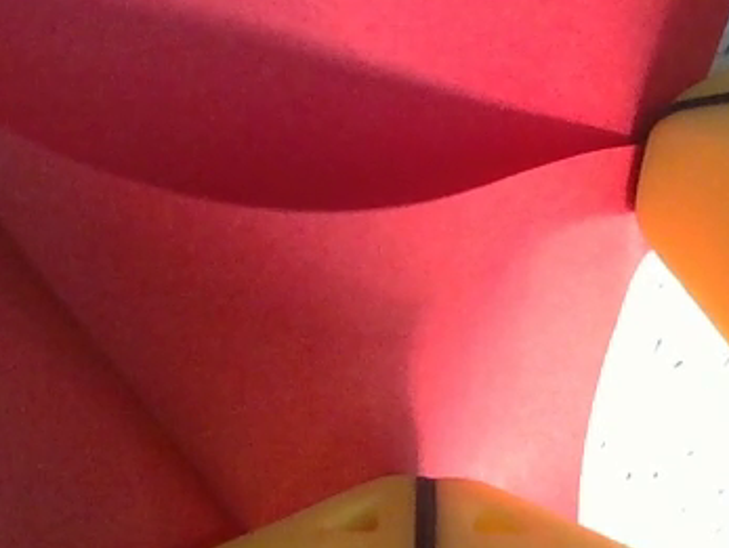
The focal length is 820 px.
Point [450, 374] lies at roughly 3.6 inches from the camera.
Point [692, 475] sits deeper in the scene than point [543, 253], by 2.1 inches.
Relative to the camera, point [509, 290] sits at a depth of 3.6 inches.
The z-distance from the camera to point [709, 171] is 3.3 inches.
Along the camera's viewing axis, point [480, 544] is 3.0 inches out.
Looking through the camera, point [106, 362] is about 2.6 inches away.
